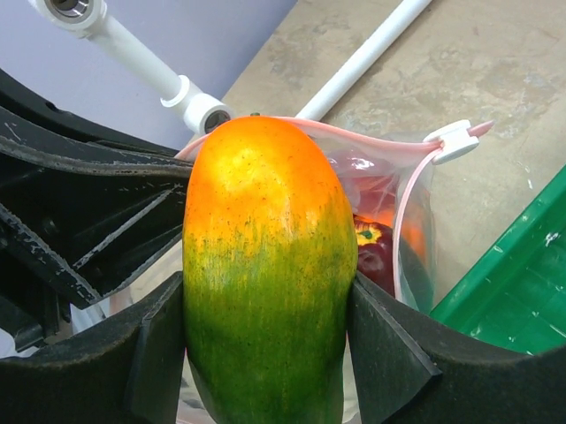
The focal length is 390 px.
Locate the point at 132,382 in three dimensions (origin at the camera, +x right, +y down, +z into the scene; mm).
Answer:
(-33, 38, 83)

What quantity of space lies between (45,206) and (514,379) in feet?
0.470

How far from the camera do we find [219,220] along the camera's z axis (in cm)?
10.9

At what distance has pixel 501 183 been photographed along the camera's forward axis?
356mm

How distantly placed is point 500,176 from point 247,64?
0.415 metres

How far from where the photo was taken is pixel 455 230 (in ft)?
1.182

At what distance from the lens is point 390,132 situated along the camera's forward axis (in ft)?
1.416

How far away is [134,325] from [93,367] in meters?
0.025

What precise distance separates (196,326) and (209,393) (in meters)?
0.023

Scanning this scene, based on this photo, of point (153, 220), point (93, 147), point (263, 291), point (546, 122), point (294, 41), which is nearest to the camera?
point (263, 291)

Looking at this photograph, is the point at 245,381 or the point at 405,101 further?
the point at 405,101

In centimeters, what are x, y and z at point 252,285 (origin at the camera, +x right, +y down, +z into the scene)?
(-0.9, 2.0, 10.6)

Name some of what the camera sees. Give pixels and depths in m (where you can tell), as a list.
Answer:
- green-orange toy fruit (268, 256): 0.106 m
- clear zip-top bag (409, 225)

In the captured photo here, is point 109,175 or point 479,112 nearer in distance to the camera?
point 109,175

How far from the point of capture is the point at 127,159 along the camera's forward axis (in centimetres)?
14.0

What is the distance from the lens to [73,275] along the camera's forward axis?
14.0 cm

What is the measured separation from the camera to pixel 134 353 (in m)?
0.085

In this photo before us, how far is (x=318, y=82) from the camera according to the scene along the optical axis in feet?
1.671
